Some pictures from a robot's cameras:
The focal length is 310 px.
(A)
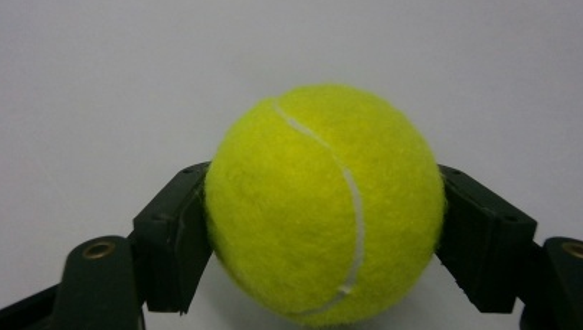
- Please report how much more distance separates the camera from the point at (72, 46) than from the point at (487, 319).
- 6.5cm
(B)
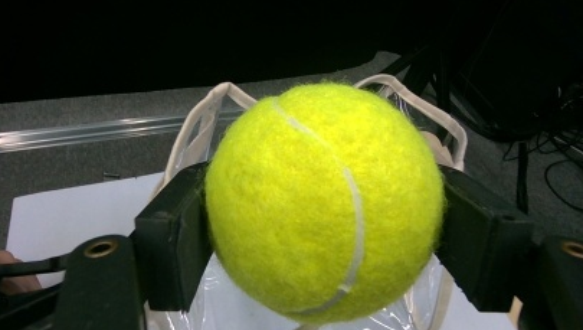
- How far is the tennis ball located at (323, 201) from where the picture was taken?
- 6.7cm
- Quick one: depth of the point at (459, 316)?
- 34.4cm
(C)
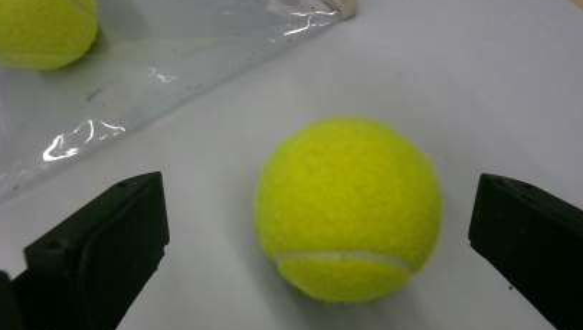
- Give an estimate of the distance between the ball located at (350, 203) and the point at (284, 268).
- 3.4cm
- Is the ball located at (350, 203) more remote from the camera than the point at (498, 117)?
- Nope
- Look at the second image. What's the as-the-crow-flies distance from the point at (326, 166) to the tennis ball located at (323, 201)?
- 0.7cm
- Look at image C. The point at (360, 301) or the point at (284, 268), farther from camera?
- The point at (360, 301)
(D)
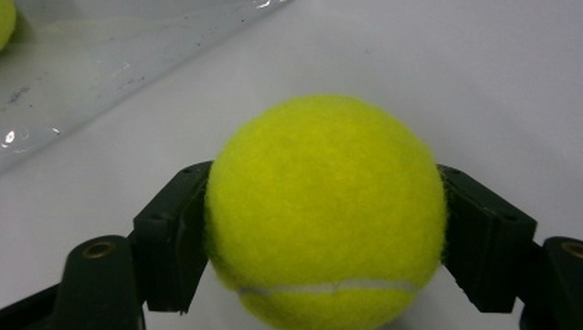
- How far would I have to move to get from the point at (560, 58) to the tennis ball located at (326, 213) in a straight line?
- 15.7cm
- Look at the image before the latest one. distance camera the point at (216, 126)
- 17.1cm
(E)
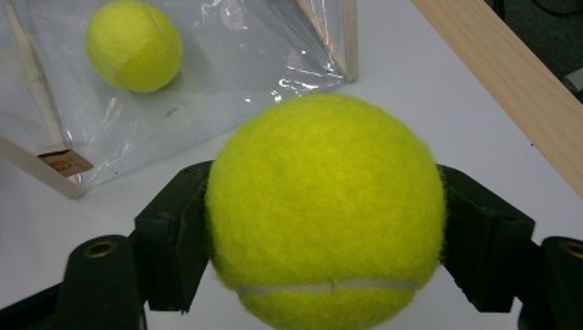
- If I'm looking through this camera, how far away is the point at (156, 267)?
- 6.9cm
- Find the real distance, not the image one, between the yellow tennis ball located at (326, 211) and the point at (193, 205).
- 3.3cm
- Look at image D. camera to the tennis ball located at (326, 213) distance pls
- 6.8cm
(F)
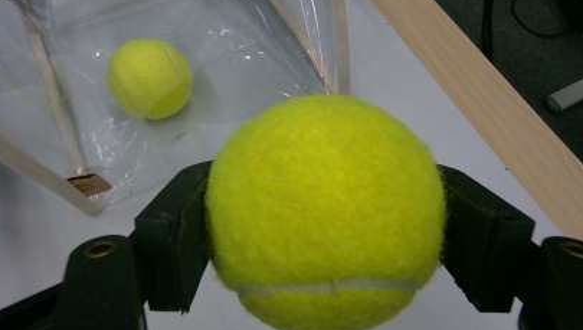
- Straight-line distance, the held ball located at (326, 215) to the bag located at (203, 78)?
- 28.1cm
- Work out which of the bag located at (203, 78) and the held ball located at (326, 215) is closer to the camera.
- The held ball
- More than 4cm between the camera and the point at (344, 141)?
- Yep
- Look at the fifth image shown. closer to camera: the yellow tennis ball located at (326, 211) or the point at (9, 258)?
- The yellow tennis ball located at (326, 211)
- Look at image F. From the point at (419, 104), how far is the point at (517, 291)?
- 27.7cm
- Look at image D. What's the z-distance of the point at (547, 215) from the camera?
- 12.6cm
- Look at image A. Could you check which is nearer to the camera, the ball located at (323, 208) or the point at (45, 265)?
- The ball located at (323, 208)
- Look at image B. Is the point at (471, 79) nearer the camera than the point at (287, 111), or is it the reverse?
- The point at (287, 111)
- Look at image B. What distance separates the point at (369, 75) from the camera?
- 143.5cm
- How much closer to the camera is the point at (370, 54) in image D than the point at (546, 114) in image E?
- 15.2cm
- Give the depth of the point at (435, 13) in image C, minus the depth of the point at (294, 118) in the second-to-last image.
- 10.7cm
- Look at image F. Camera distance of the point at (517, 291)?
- 7.1cm
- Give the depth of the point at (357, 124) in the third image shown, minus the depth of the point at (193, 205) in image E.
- 2.7cm
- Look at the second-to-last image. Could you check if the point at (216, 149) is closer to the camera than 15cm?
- Nope
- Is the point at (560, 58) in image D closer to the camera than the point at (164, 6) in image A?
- Yep
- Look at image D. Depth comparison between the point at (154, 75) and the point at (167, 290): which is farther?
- The point at (154, 75)
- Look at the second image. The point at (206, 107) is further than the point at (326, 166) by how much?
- 14.7cm
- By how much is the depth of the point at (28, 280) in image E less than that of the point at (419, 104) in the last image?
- 10.7cm
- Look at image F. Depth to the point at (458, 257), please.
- 8.0cm
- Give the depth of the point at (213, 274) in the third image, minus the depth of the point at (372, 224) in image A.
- 8.0cm
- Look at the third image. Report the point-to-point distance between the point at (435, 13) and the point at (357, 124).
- 13.0cm
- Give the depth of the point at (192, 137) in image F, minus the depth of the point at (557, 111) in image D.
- 14.9cm
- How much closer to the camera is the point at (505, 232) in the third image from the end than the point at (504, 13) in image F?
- 121.8cm
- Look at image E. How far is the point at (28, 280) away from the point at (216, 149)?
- 15.6cm
